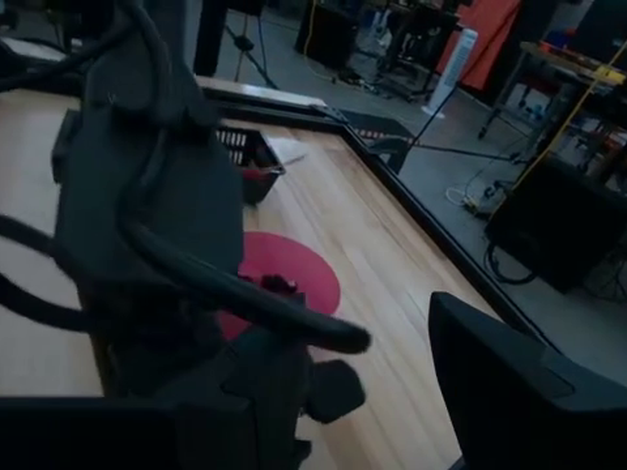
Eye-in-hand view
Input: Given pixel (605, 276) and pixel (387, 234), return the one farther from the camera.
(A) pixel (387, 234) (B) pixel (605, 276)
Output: B
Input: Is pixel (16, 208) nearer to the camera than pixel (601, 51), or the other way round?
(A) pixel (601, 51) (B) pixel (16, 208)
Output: B
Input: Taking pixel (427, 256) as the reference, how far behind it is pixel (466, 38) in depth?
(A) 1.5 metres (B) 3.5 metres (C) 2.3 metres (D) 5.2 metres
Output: B
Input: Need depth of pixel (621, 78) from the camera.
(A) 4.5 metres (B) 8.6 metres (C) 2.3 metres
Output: C
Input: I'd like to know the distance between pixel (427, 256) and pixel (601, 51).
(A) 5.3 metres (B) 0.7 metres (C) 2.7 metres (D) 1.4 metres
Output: C
